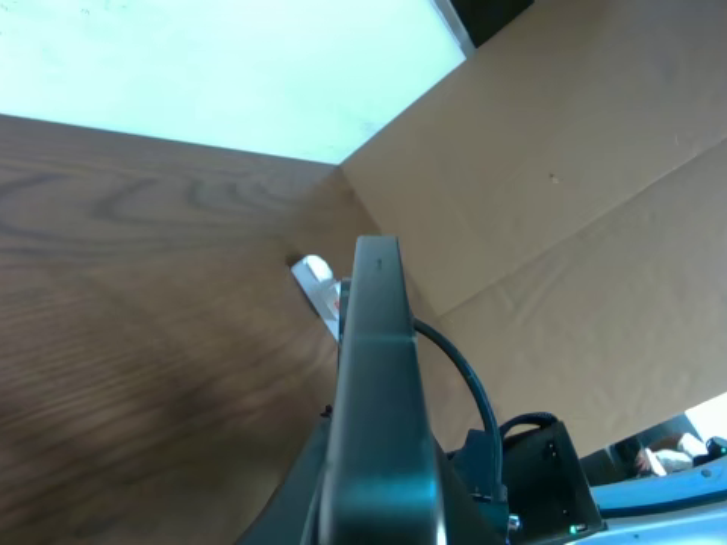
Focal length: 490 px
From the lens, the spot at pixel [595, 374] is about 0.990 m away.
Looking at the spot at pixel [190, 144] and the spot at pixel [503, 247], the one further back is the spot at pixel [503, 247].
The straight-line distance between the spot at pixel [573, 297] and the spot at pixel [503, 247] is 0.174 m.
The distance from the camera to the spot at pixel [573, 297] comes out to 0.986 m.
